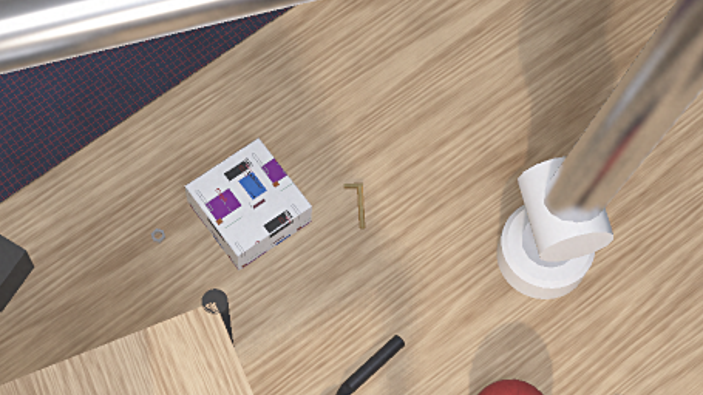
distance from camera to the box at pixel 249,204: 111 centimeters.
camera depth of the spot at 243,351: 110 centimeters.
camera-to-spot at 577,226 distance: 101 centimeters.
